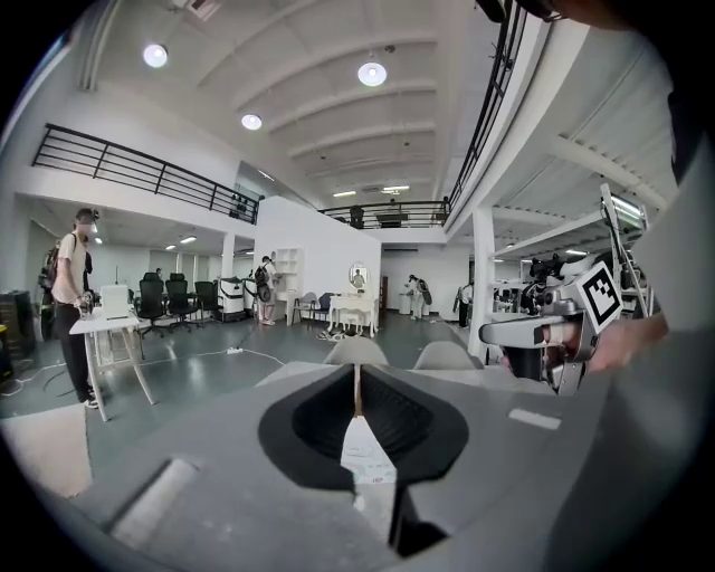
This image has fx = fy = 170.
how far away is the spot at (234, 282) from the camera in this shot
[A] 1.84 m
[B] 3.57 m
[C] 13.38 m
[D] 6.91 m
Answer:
B
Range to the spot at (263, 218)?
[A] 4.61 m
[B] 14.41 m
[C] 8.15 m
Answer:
A
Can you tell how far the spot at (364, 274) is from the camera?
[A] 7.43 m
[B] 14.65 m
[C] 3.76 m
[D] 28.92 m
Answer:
C
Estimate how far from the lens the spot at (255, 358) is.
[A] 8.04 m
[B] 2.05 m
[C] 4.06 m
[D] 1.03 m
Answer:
B
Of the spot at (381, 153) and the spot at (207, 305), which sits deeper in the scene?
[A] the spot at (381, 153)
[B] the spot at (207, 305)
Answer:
A
